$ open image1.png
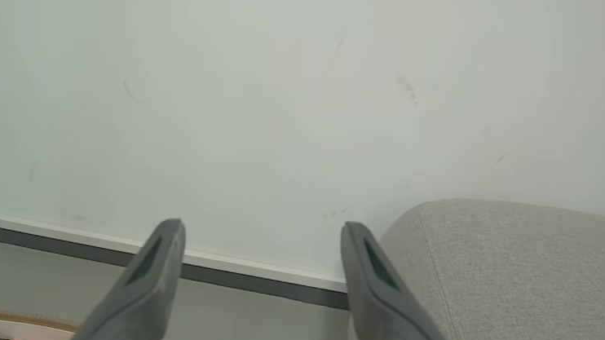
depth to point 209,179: 67.8 cm.
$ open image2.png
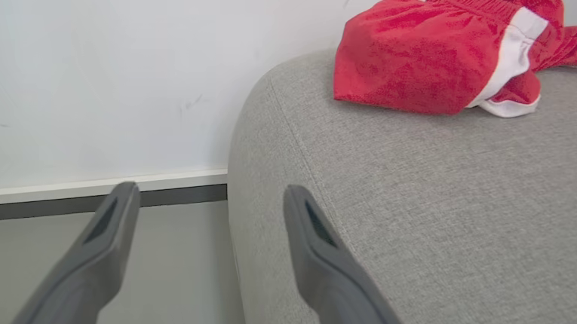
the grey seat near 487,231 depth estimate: 20.3 cm.
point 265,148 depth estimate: 31.9 cm.
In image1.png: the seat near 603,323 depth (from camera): 29.8 cm.
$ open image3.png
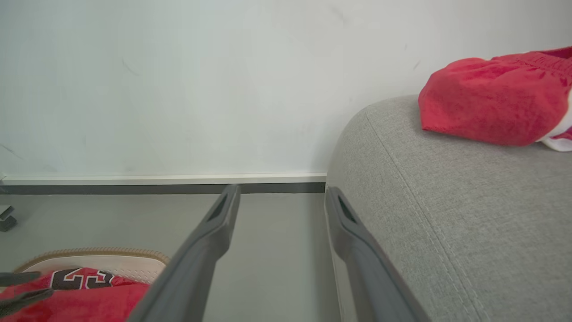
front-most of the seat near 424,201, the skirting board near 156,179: The seat.
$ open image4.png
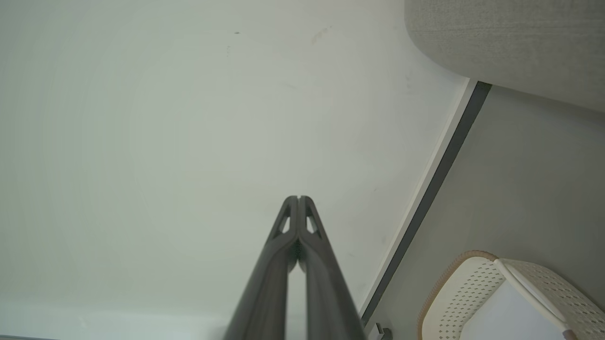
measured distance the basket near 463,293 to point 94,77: 89.6 cm.
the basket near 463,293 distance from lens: 46.4 cm.
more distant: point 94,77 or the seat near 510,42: Point 94,77.
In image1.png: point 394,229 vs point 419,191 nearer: Point 394,229.
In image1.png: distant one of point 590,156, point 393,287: Point 590,156.
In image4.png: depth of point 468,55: 25.2 cm.
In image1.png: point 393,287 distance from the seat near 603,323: 30.9 cm.
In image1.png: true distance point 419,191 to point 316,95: 22.4 cm.
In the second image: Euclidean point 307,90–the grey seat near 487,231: 18.3 cm.
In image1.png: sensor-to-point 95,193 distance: 71.0 cm.
